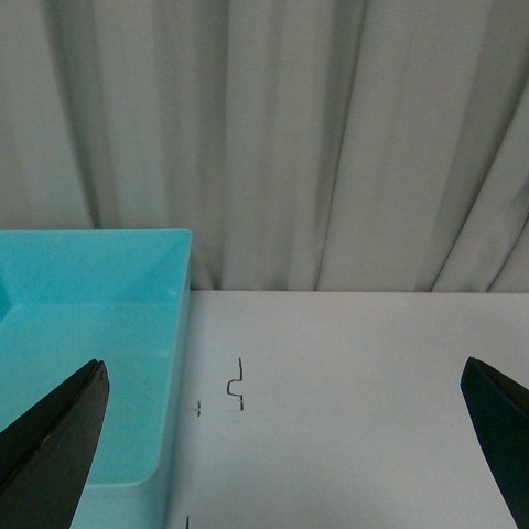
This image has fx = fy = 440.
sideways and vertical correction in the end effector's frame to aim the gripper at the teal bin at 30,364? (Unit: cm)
22.9 centimetres to the left and 24.8 centimetres down

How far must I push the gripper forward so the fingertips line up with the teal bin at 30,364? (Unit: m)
about 0.275 metres

